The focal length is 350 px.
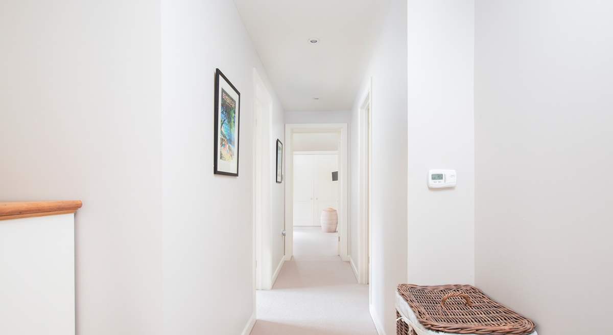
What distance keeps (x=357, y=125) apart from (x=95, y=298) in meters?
3.54

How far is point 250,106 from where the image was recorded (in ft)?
9.17

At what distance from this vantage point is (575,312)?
1145mm

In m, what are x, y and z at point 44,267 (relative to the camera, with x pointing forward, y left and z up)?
(1.14, 0.84, -0.32)

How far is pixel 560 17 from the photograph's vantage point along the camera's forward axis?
47.6 inches

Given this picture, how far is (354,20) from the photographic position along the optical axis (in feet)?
8.20

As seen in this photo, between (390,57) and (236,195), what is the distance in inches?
52.5

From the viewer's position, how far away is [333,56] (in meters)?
3.19

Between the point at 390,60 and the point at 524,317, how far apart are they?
1.58 m

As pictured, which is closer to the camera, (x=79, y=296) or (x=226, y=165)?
(x=79, y=296)

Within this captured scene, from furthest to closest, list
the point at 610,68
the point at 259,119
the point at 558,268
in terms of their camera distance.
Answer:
1. the point at 259,119
2. the point at 558,268
3. the point at 610,68

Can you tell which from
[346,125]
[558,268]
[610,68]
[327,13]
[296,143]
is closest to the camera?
[610,68]

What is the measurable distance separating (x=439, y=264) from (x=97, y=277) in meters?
1.50

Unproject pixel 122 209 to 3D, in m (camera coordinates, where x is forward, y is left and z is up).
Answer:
(1.27, 0.66, -0.15)

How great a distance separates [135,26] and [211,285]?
49.1 inches

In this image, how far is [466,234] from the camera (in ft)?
5.84

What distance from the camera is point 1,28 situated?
135 cm

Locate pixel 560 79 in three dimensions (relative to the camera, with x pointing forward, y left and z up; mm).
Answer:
(1202, -861, 299)

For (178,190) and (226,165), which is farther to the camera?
(226,165)

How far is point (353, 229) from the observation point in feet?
16.5

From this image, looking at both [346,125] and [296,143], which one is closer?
[346,125]

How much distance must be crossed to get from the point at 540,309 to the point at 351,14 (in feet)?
6.54

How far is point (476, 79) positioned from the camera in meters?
1.77
